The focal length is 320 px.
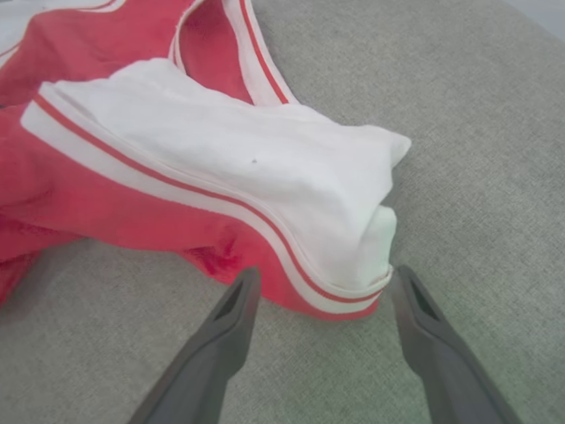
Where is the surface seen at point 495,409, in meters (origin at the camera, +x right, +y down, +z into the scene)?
(0.040, 0.037, 0.054)

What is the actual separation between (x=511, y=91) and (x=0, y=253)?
28.9cm

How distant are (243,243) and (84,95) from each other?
0.258ft

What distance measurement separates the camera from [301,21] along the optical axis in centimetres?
23.1

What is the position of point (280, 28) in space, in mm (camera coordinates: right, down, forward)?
(-1, -129, 230)

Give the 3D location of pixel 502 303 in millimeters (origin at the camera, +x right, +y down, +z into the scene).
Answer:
(101, 42, 136)

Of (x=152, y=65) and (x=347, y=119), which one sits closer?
(x=152, y=65)

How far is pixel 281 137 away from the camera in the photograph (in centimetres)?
11.9

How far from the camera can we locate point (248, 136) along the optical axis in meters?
0.117

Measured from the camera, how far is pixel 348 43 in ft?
0.713

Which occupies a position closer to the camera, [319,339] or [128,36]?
[319,339]

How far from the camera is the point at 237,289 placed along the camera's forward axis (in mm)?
95

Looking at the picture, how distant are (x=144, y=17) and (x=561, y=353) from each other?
300 mm

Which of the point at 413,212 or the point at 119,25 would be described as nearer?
the point at 413,212

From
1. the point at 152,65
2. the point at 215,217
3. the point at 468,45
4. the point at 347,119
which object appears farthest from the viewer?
the point at 468,45

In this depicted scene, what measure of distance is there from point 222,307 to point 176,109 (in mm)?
81

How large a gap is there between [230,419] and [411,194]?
0.137 metres

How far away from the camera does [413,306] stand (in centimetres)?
8.2

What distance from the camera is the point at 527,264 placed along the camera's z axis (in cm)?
14.1

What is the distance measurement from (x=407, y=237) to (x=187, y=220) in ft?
0.334

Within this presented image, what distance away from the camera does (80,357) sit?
0.164 m

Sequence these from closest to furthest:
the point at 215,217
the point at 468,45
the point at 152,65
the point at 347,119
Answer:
the point at 215,217 → the point at 152,65 → the point at 347,119 → the point at 468,45

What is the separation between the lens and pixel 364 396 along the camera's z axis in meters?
0.132
